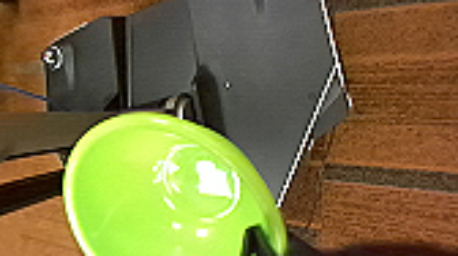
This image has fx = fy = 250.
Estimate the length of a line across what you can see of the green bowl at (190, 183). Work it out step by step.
Real span ≈ 10.2 cm
Edge pixels: (64, 183), (263, 183)
Apparent span = 263 − 64 = 199 px
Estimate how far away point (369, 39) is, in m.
0.620
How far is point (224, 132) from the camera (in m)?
0.429
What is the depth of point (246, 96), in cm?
41.9
